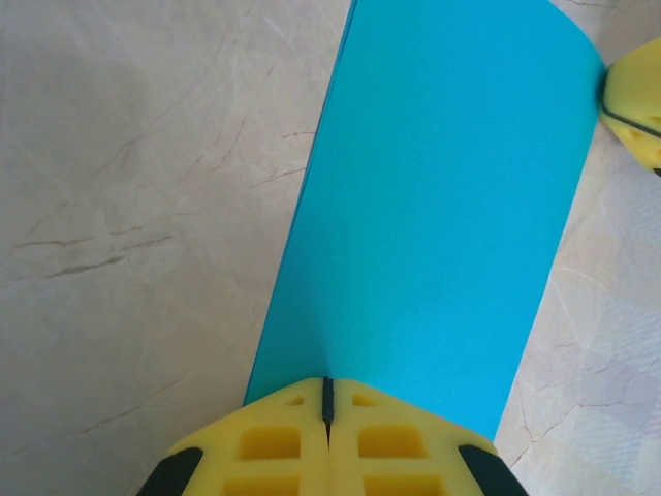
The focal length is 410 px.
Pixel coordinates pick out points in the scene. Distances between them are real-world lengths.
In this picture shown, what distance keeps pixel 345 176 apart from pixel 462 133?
0.115ft

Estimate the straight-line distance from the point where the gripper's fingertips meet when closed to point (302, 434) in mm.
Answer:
27

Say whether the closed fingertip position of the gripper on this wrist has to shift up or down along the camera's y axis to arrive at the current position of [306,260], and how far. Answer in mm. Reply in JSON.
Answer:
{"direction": "up", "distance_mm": 33}

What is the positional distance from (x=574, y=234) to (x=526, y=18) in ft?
0.258

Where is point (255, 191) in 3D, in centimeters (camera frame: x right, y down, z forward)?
(-1.2, -1.0, 7.3)

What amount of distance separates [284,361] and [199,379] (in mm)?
18

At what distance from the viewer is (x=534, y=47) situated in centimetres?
10.4

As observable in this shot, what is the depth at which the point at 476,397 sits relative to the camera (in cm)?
13.1

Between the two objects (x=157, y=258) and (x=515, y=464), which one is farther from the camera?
(x=515, y=464)

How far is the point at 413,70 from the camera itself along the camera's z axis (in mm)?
84

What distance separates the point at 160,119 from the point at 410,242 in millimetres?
60

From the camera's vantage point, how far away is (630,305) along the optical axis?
0.194 meters

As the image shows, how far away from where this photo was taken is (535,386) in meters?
0.157

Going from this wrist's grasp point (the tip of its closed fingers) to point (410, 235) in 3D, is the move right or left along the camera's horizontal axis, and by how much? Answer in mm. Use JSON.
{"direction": "right", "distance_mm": 19}

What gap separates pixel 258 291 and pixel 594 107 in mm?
122

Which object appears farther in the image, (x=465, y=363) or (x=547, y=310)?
(x=547, y=310)

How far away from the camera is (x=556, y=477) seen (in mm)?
195

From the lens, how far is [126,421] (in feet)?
0.229

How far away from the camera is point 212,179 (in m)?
0.068

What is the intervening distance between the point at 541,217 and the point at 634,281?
0.104 m

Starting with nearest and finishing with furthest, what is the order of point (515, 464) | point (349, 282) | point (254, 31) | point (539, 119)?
point (254, 31) < point (349, 282) < point (539, 119) < point (515, 464)

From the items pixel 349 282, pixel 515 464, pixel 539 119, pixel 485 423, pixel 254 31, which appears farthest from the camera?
pixel 515 464

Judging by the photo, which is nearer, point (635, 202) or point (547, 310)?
point (547, 310)

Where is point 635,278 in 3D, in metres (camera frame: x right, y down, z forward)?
(0.147, 0.014, 0.189)

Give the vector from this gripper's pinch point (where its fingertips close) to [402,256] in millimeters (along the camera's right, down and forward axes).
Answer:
(18, -33, 3)

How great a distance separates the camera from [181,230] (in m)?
0.067

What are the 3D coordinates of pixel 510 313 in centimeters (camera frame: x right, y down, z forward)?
(6.0, 2.1, 13.0)
